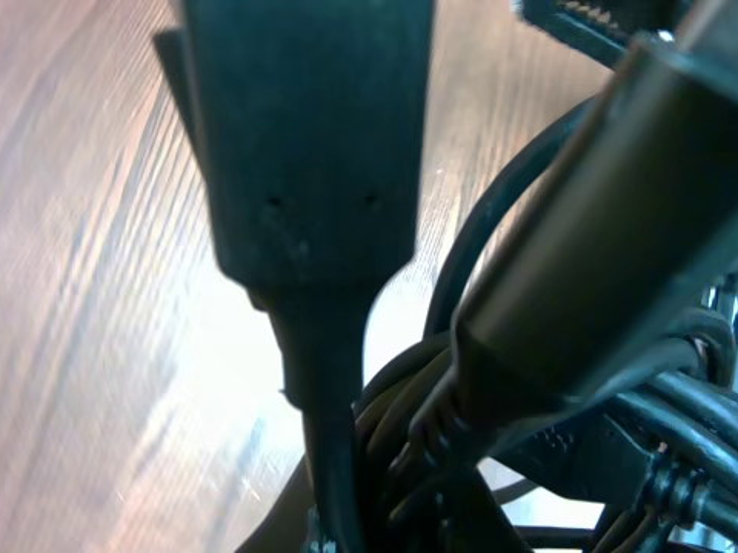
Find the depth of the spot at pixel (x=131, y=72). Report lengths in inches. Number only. 17.9
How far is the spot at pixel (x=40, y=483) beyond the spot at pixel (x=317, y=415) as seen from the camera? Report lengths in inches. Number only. 11.6
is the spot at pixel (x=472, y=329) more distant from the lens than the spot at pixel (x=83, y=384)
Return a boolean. False
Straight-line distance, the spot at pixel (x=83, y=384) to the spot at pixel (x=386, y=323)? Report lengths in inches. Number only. 9.0
